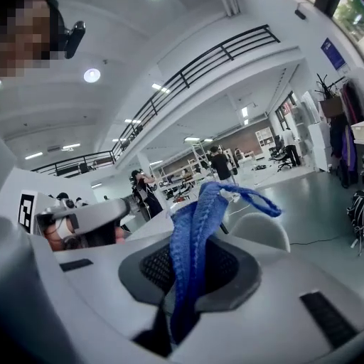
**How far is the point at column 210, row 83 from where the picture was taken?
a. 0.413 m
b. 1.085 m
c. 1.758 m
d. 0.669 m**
c. 1.758 m

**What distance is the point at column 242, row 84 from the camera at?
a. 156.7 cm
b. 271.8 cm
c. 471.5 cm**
a. 156.7 cm

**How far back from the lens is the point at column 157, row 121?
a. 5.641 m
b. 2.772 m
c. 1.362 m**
b. 2.772 m

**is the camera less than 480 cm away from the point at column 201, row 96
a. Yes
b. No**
a. Yes

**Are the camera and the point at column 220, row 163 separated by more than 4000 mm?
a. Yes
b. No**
b. No

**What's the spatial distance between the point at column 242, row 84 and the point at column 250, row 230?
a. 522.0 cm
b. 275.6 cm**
b. 275.6 cm

